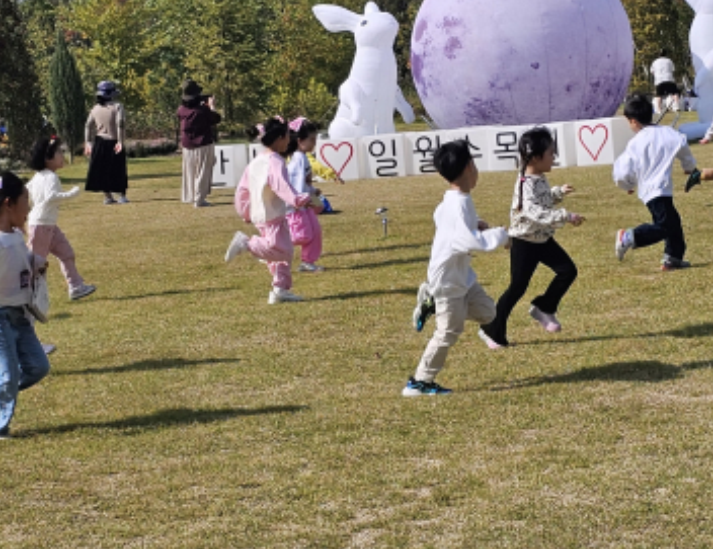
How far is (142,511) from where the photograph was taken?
6.61m

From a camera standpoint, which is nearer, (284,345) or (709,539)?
(709,539)

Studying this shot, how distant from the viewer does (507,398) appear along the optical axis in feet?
26.8

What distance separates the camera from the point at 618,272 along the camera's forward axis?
12.3 meters

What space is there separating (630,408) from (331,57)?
108 feet

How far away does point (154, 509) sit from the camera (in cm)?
662

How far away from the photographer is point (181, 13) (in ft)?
126

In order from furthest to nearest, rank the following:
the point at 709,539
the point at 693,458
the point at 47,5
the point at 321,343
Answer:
the point at 47,5, the point at 321,343, the point at 693,458, the point at 709,539

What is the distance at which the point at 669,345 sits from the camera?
9.13m

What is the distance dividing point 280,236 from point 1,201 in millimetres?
4328

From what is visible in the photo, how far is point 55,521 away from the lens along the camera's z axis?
657cm

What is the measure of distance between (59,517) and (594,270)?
6.94 metres

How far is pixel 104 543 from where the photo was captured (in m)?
6.18

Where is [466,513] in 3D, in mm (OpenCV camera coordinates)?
(481, 1039, 6138)

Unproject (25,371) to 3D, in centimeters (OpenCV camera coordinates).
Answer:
(-191, 56, 841)

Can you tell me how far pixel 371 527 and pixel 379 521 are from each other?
2.9 inches

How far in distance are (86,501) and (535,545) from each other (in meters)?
2.32

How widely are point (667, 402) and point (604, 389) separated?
53cm

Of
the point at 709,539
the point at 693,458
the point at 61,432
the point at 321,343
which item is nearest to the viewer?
the point at 709,539

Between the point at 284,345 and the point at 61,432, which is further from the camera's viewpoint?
the point at 284,345

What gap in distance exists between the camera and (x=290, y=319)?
11.5 m

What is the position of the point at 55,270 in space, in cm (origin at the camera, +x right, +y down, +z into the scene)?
(-317, -5, 1530)

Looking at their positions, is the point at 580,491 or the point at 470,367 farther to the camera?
the point at 470,367
